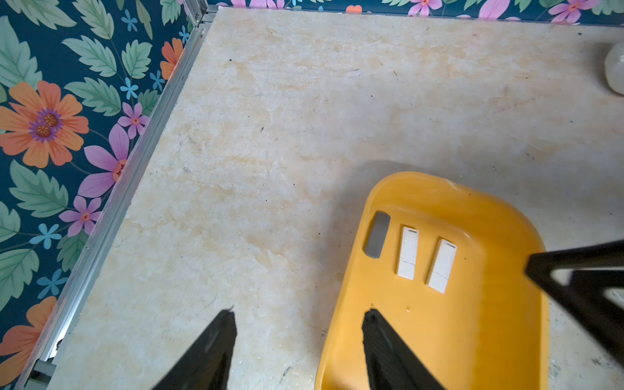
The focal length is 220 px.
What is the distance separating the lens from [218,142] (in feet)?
1.130

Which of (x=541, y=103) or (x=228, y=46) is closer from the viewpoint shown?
(x=541, y=103)

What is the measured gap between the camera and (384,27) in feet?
1.355

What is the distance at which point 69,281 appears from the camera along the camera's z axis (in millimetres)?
328

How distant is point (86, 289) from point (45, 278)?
0.227ft

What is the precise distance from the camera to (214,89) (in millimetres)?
387

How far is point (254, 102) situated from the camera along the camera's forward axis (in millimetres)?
368

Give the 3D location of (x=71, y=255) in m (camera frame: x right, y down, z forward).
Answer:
(-0.352, 0.085, 0.332)

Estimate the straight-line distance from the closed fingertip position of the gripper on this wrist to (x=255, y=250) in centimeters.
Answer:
19.5

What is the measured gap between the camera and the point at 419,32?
40.1 cm

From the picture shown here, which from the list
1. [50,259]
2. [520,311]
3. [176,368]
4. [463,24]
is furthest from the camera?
[463,24]

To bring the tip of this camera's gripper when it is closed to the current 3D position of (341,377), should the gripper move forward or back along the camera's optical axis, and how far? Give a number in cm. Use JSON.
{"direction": "forward", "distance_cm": 13.0}

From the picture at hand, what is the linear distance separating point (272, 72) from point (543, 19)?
0.495 m

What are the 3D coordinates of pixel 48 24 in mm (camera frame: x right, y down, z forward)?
(-328, -207, 281)

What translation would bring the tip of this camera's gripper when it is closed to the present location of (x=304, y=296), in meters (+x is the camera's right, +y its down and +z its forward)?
(0.001, 0.060, 0.161)

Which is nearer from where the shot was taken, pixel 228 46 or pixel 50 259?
pixel 50 259

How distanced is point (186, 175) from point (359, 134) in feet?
0.878

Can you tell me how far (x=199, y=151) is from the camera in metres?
0.342

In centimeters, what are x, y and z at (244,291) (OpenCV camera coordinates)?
(-7.1, 10.7, 26.4)

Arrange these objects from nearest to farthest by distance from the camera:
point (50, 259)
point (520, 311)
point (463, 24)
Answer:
point (520, 311) → point (50, 259) → point (463, 24)

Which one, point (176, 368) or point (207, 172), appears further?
point (207, 172)

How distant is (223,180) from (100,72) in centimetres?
26.1

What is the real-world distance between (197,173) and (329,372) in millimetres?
293

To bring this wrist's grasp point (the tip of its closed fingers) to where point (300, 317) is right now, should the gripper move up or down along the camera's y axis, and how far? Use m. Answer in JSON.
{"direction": "down", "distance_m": 0.080}

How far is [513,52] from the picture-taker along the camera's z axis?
0.368 metres

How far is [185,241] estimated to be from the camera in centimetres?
29.1

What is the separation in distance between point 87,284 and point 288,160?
0.318m
